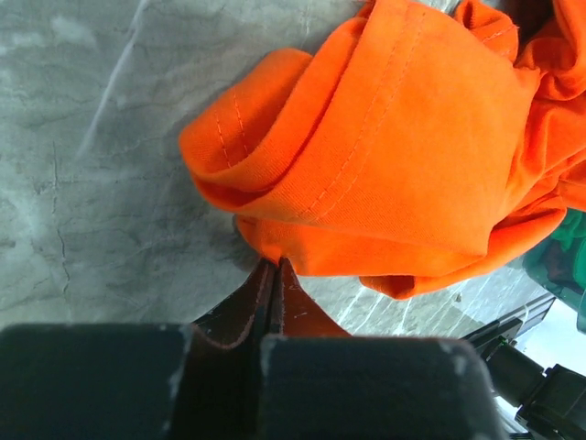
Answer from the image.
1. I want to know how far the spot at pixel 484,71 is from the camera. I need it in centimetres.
12.8
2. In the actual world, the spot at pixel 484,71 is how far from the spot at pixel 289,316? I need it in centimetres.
11.2
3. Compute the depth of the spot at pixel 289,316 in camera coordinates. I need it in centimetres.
8.5
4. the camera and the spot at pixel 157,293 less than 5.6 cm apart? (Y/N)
N
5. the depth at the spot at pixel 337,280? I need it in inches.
7.9
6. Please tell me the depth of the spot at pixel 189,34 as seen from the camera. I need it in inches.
3.9
